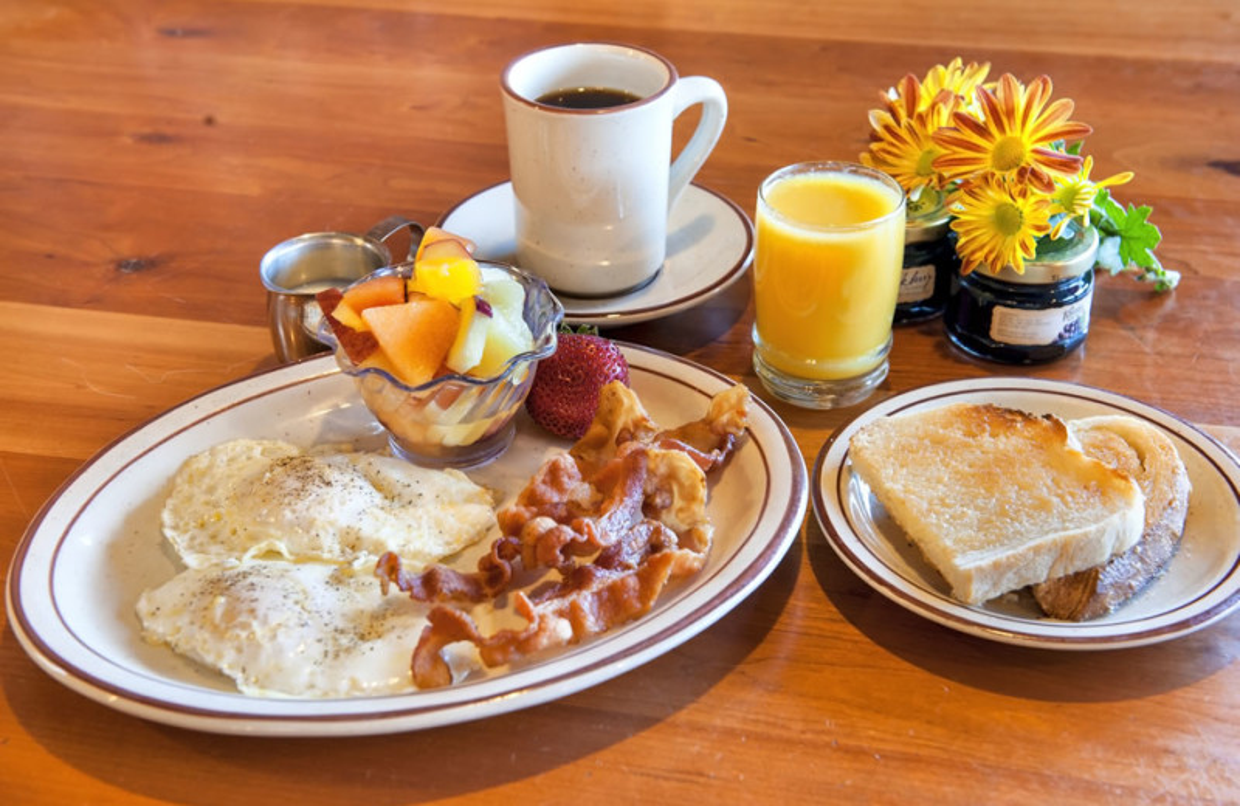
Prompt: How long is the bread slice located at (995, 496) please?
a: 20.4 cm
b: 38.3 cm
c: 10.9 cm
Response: c

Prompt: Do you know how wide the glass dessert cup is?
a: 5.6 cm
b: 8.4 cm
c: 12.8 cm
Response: b

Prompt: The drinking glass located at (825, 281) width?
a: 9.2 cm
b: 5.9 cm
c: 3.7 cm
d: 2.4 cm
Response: b

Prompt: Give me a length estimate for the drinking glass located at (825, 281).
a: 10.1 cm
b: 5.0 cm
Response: a

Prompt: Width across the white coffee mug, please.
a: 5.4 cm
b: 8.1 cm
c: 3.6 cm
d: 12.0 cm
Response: b

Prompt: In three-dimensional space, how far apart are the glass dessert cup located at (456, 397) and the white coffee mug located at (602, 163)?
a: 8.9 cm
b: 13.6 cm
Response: b

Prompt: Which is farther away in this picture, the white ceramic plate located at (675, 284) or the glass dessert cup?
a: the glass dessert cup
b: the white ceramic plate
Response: b

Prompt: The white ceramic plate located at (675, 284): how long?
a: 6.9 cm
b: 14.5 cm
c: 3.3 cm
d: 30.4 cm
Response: b

